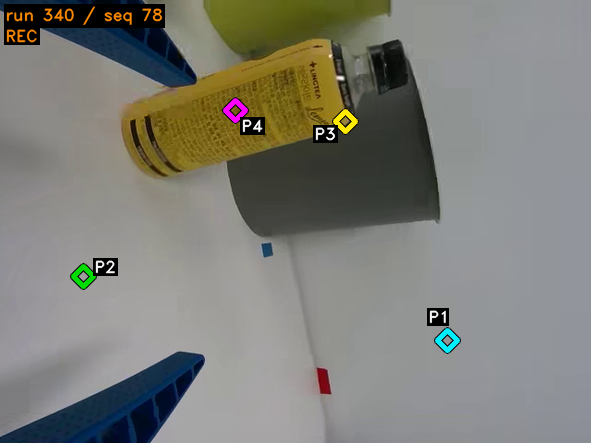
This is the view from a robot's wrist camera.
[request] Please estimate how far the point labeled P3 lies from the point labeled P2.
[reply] 0.196 m.
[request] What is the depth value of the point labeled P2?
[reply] 0.217 m.
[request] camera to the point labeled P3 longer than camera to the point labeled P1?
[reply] Nope.
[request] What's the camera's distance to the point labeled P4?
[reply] 0.242 m.
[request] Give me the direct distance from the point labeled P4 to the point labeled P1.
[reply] 0.477 m.
